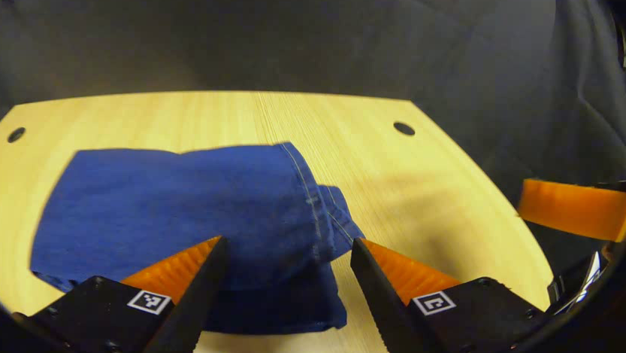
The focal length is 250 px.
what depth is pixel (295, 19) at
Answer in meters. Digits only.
0.28

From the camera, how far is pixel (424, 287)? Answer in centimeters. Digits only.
9

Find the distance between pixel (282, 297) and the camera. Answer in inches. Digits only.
6

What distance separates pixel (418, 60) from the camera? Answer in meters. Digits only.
0.37

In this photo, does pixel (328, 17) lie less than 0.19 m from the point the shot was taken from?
no

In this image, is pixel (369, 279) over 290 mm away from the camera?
no

